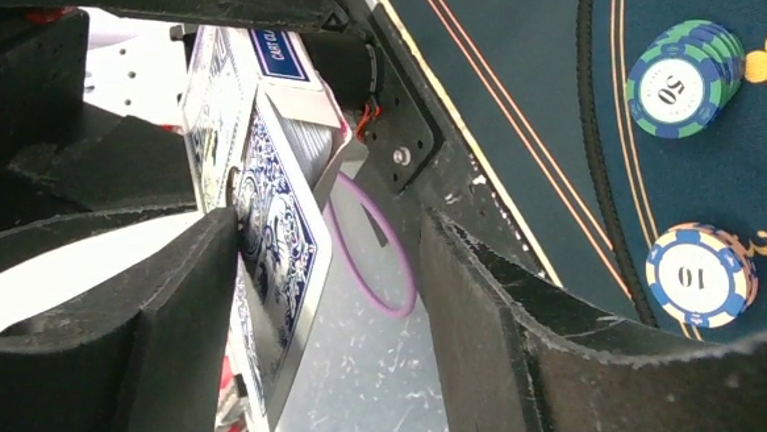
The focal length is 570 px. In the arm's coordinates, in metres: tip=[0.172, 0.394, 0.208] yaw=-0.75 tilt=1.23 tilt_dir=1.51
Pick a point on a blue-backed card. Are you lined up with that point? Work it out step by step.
Blue-backed card: at (287, 250)
Where the gripper would land, going straight down: (716, 209)
Gap right in the picture ≈ 0.024 m (measured parallel to the ground, though from here the point appears left of the landing spot)
Gap up in the picture ≈ 0.006 m (measured parallel to the ground, though from here the point appears below the landing spot)
Picture right, in the arm's axes = (cos(yaw), sin(yaw)) = (cos(-0.75), sin(-0.75)) = (0.732, -0.682)
Picture up, in the arm's axes = (-sin(yaw), cos(yaw)) = (0.682, 0.732)
Move = gap right × picture right + gap up × picture up = 0.024 × (0.732, -0.682) + 0.006 × (0.682, 0.732) = (0.022, -0.012) m
Goal = tip + move = (0.172, 0.394) + (0.022, -0.012) = (0.194, 0.382) m
Length of the move = √(0.022² + (-0.012)²) = 0.025 m
Lined up (within 0.02 m)? 0.025 ≥ 0.02, so no
